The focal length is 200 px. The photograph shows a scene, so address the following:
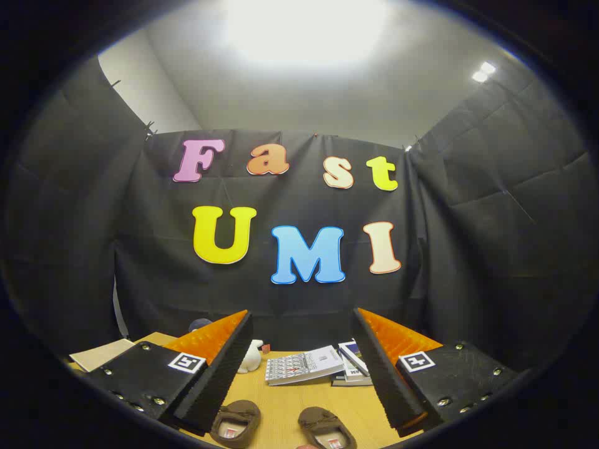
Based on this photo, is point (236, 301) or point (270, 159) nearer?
point (236, 301)

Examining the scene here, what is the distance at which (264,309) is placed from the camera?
33.98 inches

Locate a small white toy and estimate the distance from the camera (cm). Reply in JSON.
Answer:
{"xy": [251, 356], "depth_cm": 51.0}

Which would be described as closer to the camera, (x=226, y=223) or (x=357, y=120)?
(x=226, y=223)

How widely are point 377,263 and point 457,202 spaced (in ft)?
1.740

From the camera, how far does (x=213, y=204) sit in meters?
0.996

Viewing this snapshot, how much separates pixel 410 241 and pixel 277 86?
2.340 metres

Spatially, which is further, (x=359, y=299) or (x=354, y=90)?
(x=354, y=90)

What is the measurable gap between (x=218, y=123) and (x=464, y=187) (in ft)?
9.780

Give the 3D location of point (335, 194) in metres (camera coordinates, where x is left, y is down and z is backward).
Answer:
(-0.192, -0.187, -1.077)

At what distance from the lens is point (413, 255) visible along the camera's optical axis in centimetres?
95.8

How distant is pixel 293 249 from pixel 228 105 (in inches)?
97.15

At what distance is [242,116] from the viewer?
7.628ft

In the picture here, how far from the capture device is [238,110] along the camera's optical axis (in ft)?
7.352

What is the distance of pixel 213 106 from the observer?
7.129 ft

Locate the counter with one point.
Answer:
(286, 405)

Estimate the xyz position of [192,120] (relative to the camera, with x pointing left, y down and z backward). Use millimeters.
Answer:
(1548, -1740, -2305)

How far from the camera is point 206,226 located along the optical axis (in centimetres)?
94.9

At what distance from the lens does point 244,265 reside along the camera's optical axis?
92.2cm
